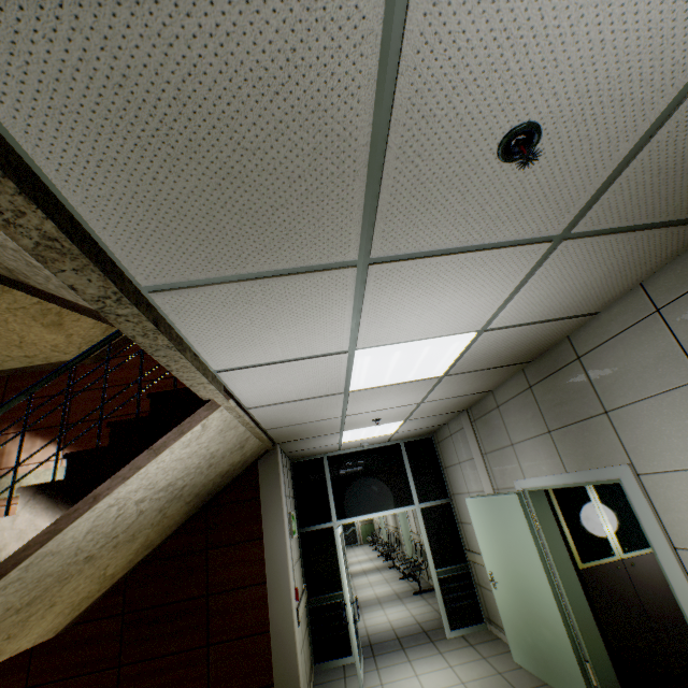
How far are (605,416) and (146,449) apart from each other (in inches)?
141

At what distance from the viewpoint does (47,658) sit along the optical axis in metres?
4.00

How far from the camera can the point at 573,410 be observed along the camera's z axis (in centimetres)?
317

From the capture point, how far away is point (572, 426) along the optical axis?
3213 millimetres

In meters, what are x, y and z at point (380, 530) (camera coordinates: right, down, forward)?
(1.84, 9.55, 17.61)

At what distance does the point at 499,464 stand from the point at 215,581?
3994 millimetres

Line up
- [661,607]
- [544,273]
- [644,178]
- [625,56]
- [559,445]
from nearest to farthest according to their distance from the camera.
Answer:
[625,56]
[644,178]
[544,273]
[559,445]
[661,607]

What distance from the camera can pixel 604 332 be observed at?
2.71 metres

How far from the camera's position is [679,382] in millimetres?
2213

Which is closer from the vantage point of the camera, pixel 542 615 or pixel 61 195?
pixel 61 195

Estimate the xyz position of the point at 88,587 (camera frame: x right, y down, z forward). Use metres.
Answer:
(-2.68, 2.56, 3.62)

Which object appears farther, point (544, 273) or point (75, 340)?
point (75, 340)

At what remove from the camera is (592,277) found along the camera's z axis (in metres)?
2.15

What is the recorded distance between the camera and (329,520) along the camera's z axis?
6.46 metres

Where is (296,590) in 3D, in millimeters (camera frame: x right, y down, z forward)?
(-658, 3393, 4730)

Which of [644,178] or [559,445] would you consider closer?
[644,178]

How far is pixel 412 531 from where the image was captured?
10516mm

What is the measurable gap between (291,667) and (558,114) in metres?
5.51

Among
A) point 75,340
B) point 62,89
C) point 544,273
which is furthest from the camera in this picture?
point 75,340

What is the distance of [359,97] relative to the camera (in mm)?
941

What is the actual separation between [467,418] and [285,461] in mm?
3182

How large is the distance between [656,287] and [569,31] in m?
2.07

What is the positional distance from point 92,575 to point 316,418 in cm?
271
